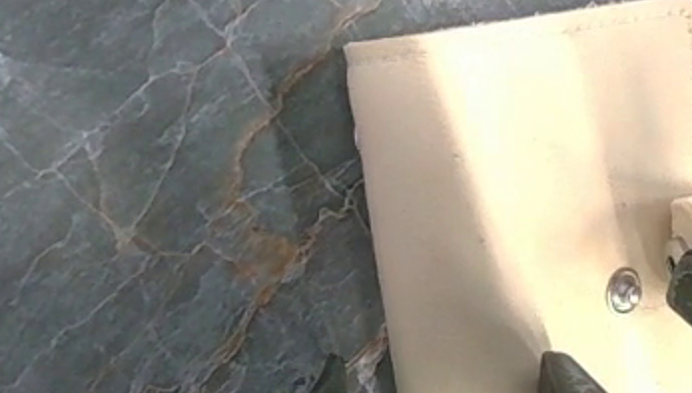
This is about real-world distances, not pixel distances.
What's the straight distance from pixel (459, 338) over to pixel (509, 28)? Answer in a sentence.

The real-world distance between pixel (459, 338) and pixel (509, 28) is approximately 2.1 inches.

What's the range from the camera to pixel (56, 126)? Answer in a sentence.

The z-distance from the camera to pixel (56, 126) is 5.1 inches.

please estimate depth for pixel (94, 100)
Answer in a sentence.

As far as I can tell, pixel (94, 100) is 5.2 inches from the camera.

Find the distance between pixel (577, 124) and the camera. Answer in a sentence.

The distance between the camera and pixel (577, 124) comes out to 5.9 inches.

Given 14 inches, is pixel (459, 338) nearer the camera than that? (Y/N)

Y

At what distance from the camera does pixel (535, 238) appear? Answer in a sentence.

Measured from the camera, pixel (535, 238) is 5.8 inches away.

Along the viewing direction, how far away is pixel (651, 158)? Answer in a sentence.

The range from the camera to pixel (651, 158) is 6.1 inches.

